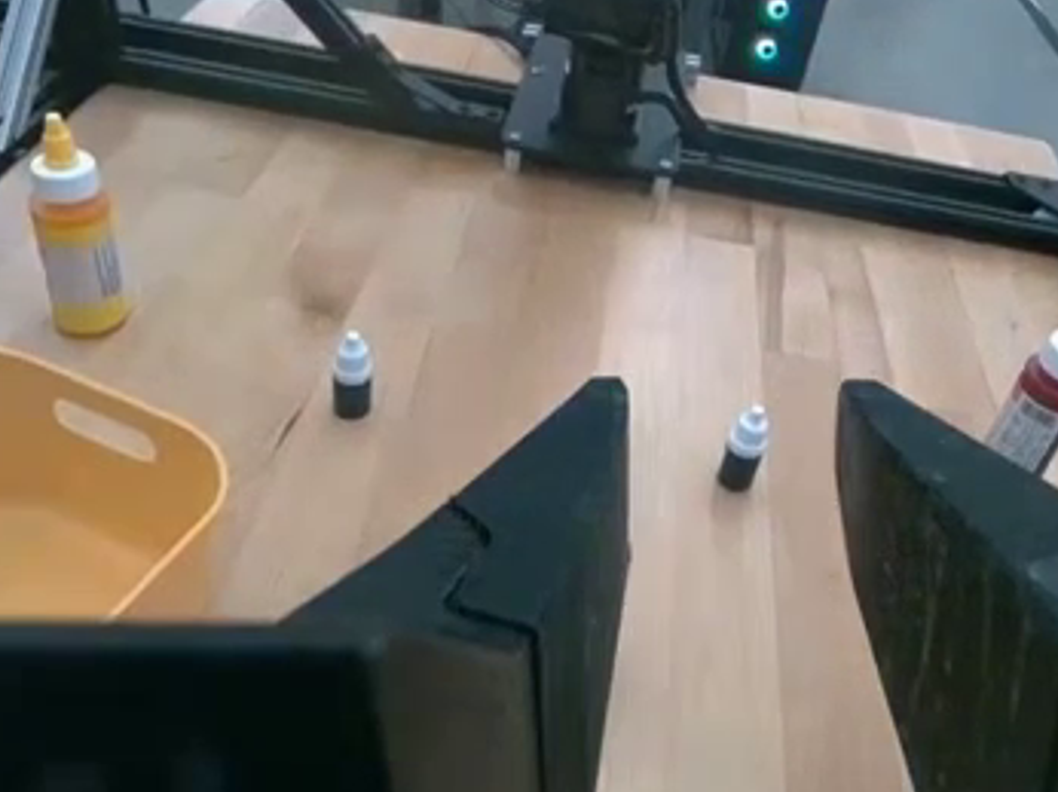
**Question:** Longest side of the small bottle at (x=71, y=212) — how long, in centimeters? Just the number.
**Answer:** 11.3

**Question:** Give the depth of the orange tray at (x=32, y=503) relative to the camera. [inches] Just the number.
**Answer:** 16.2

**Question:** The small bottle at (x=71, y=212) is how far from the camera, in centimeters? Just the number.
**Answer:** 46.3

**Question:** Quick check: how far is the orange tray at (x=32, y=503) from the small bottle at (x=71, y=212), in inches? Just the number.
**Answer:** 5.3

